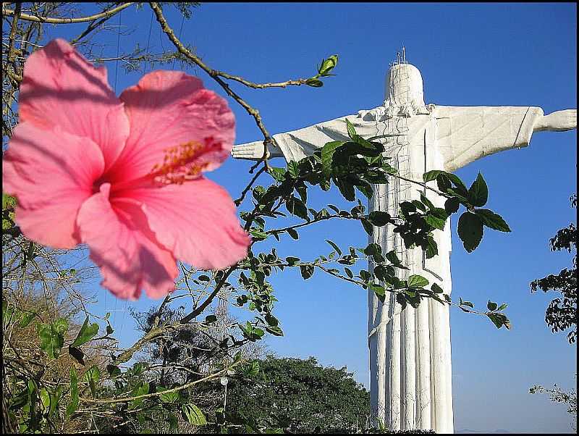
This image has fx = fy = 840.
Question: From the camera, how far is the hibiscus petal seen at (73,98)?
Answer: 0.424 m.

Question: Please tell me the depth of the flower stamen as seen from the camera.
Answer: That's 0.429 m.

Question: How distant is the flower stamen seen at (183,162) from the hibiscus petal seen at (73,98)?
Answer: Close to 0.063 m.

